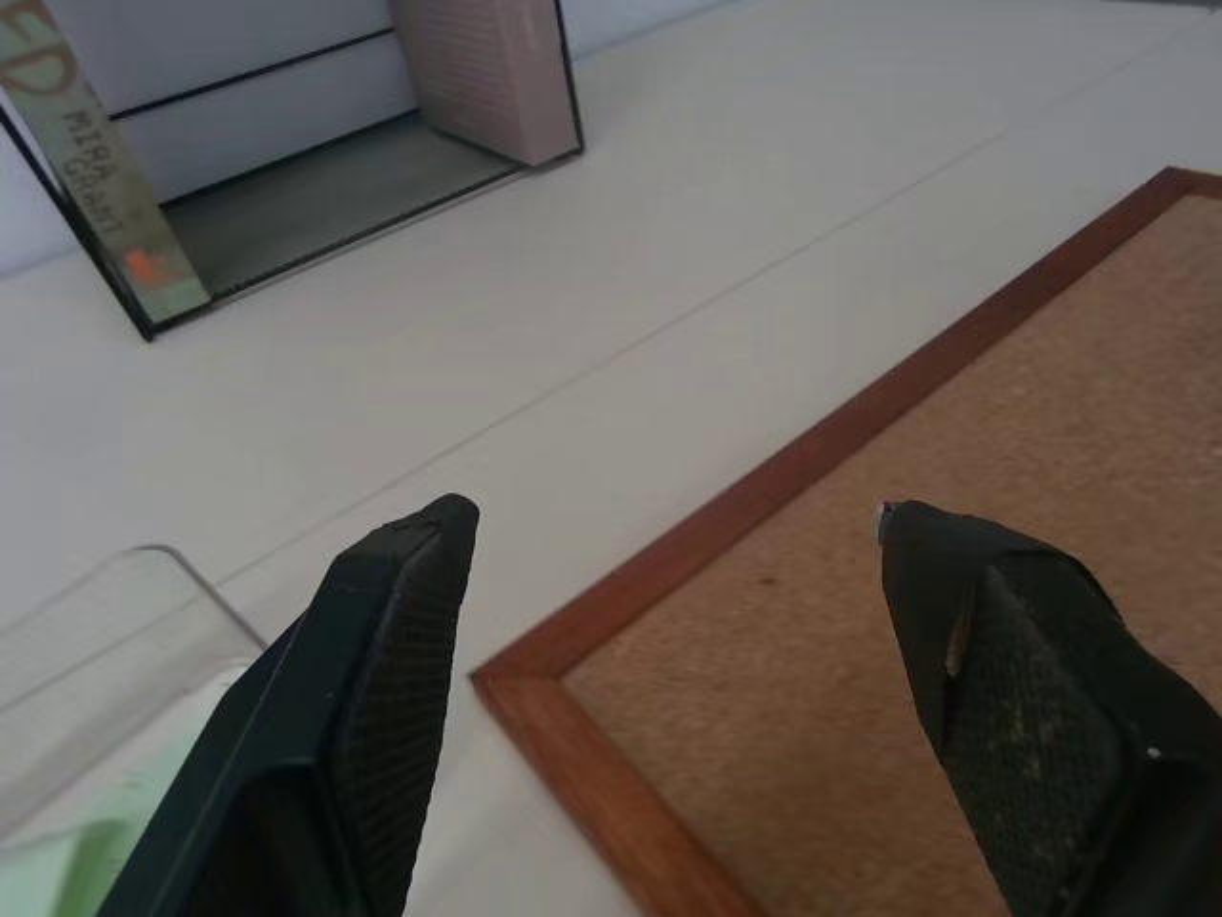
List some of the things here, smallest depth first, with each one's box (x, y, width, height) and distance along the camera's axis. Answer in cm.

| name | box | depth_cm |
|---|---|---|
| book | [0, 663, 246, 254] | 18.3 |
| cork board | [477, 170, 745, 747] | 19.4 |
| book | [0, 0, 210, 323] | 36.9 |

